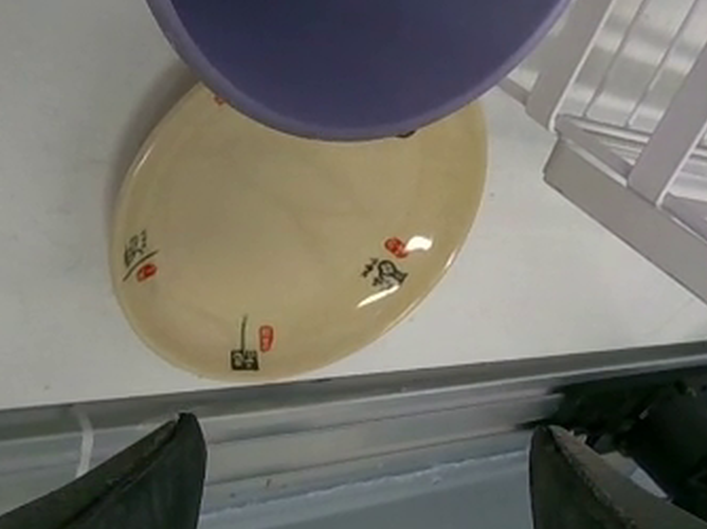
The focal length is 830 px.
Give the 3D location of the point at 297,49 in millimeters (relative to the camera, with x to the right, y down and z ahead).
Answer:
(-10, -39, 157)

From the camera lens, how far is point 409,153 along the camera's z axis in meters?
0.33

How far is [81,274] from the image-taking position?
0.30 metres

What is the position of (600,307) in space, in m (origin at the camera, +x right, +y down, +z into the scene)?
(0.146, 0.026, 0.483)

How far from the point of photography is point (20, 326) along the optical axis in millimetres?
297

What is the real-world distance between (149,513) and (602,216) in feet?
0.62

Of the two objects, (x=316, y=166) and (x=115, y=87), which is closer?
(x=115, y=87)

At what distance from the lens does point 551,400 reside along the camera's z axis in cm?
51.7

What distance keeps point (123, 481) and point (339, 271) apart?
245mm

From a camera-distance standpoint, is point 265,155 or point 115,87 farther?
point 265,155

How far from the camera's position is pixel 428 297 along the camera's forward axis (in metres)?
0.40

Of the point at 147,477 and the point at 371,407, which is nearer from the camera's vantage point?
the point at 147,477

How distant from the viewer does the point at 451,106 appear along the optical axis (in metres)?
0.16

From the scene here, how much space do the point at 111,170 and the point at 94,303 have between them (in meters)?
0.06

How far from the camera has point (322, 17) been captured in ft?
0.55

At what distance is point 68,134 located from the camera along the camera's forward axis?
0.27 m

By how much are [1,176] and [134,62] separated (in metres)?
0.05

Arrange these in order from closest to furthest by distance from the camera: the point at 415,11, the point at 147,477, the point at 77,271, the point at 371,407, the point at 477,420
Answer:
1. the point at 147,477
2. the point at 415,11
3. the point at 77,271
4. the point at 371,407
5. the point at 477,420

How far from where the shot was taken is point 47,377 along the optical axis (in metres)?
0.32

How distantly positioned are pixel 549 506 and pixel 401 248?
23.2 cm

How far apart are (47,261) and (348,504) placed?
0.821ft

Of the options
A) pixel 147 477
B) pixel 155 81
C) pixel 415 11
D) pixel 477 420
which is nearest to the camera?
pixel 147 477

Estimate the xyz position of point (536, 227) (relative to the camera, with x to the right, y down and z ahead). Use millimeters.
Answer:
(91, -18, 408)
